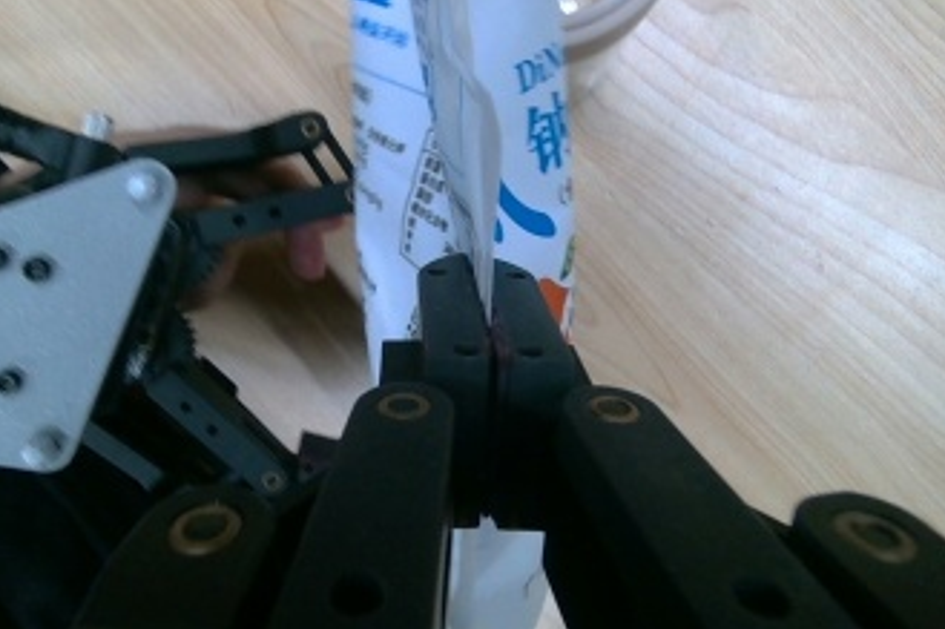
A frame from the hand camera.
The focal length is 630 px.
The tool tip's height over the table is 15.7 cm.
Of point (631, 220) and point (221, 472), point (631, 220) is lower.
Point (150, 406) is 10.7 cm above the table.
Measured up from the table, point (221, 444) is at 10.3 cm.
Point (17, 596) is 2.6 cm above the table.
